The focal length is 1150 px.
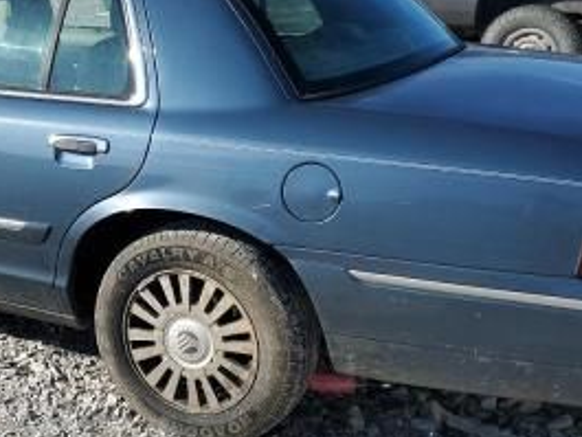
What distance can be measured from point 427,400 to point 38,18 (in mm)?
1853

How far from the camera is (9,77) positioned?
12.4 feet

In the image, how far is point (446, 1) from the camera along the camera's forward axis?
33.1ft

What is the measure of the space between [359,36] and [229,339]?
1.16m

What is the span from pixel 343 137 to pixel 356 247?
315mm

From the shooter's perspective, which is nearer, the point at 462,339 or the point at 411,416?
the point at 462,339

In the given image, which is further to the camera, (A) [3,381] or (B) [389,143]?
(A) [3,381]

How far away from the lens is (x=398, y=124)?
3339mm

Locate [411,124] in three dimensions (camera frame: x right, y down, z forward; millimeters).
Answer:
(337, -268, 3336)

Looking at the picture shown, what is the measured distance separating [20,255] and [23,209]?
0.57 feet

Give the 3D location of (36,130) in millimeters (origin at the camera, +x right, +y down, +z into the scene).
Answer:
(-817, -283, 3631)

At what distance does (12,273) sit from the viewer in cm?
381

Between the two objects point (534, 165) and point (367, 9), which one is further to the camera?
point (367, 9)

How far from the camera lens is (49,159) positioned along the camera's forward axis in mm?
3606

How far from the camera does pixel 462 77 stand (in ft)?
12.6

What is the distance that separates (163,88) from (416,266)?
94 centimetres

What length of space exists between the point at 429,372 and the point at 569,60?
4.85 ft

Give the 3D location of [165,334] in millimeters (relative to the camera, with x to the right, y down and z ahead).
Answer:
(-395, 368, 3620)

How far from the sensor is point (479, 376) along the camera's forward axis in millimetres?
3336

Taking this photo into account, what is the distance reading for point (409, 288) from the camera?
3283mm

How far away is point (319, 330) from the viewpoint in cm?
351
